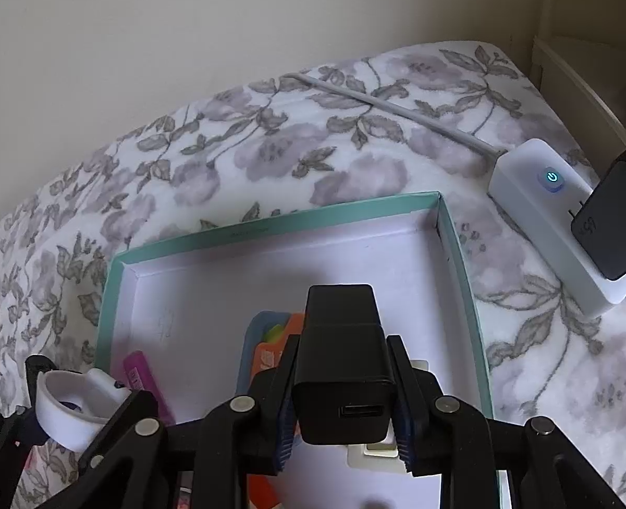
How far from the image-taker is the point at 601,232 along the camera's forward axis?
0.351 ft

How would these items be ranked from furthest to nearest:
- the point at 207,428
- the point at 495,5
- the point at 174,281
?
the point at 495,5
the point at 174,281
the point at 207,428

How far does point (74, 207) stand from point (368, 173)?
348mm

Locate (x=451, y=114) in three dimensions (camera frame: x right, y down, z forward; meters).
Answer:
(0.110, -0.115, 0.227)

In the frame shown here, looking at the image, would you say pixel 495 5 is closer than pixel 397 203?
No

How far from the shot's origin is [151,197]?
0.27 m

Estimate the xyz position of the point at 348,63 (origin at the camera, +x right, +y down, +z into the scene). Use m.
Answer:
(0.033, -0.198, 0.290)

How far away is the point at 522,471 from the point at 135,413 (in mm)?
142

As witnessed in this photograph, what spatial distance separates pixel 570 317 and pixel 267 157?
9.56 inches

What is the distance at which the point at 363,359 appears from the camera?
0.284 ft

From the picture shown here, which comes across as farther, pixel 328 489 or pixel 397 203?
pixel 397 203

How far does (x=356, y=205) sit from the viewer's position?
0.17 meters

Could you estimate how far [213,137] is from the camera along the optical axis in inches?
11.16

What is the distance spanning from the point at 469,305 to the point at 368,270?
64mm

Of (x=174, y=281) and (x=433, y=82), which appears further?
(x=433, y=82)

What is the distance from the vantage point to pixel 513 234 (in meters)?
0.17

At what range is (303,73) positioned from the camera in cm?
29.8

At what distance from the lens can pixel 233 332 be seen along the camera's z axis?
0.19 metres

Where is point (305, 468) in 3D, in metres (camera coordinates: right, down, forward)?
(-0.006, 0.111, 0.141)

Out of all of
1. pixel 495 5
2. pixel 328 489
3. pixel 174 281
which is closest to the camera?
pixel 328 489

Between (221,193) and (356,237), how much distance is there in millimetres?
118

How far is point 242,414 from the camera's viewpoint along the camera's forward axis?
7.2 centimetres

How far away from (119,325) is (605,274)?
0.31 meters
